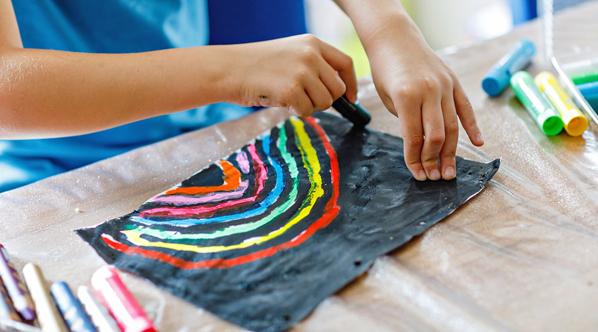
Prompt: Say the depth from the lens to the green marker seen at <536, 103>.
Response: 58.8 centimetres

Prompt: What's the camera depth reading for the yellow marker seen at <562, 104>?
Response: 57.4 centimetres

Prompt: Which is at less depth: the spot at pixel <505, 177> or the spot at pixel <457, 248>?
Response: the spot at pixel <457, 248>

